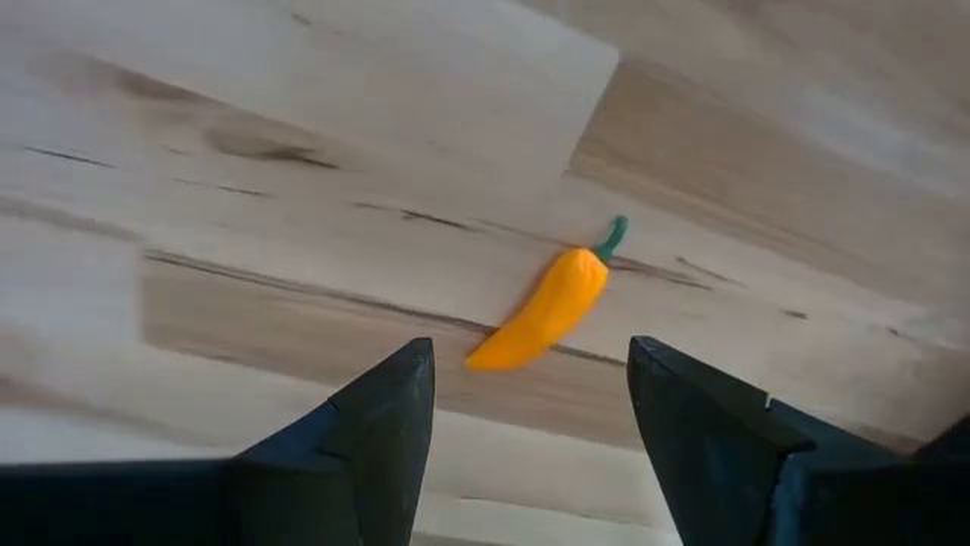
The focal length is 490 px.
how far r the fingers from the small orange pepper
[cm] Answer: About 4 centimetres straight-line.
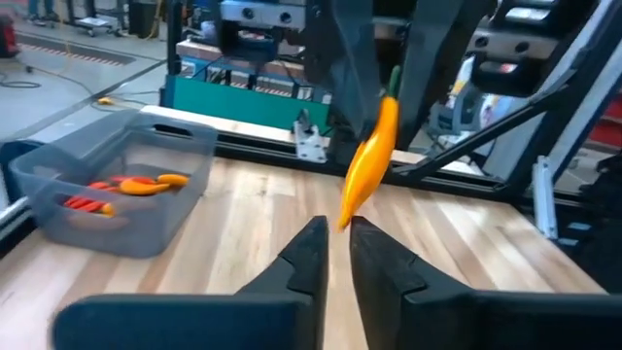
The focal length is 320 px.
how far r the fingers from the translucent grey basket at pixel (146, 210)
[cm] Answer: About 26 centimetres straight-line.
